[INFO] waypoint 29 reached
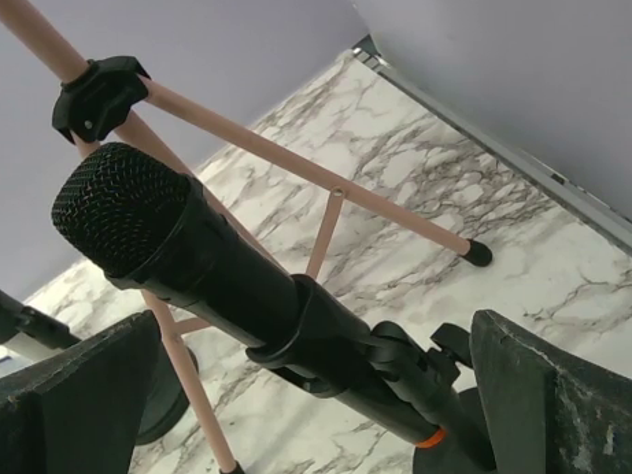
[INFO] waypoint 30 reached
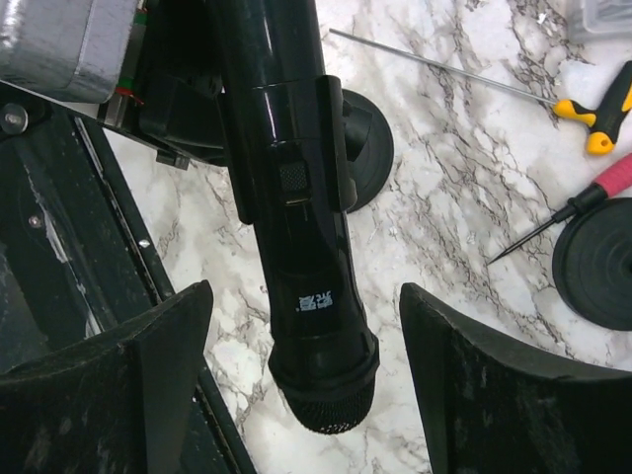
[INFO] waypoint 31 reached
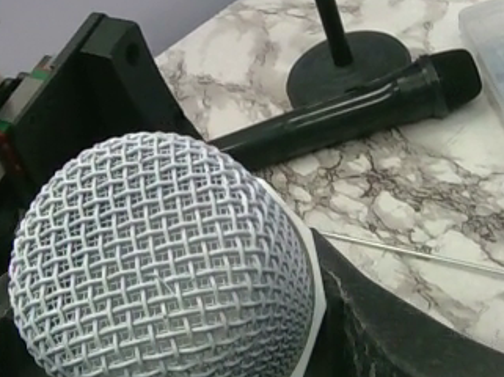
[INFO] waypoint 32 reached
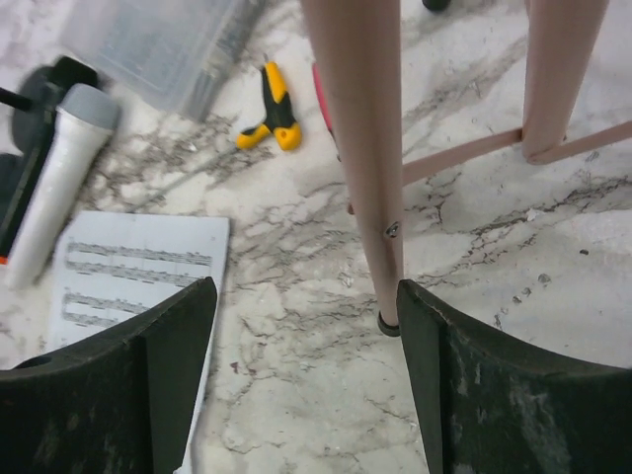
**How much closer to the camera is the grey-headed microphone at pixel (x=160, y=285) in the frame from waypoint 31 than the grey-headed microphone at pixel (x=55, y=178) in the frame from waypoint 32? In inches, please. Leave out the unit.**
11.6

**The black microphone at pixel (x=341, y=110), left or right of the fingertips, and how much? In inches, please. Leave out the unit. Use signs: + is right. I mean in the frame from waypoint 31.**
4.0

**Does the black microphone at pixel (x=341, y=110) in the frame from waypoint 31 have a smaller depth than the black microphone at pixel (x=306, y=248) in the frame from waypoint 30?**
no

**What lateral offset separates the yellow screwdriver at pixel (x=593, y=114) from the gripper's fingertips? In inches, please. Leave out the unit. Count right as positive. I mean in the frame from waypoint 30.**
9.0

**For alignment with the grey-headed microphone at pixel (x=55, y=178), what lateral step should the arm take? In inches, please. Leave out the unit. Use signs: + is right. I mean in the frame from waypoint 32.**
-10.3

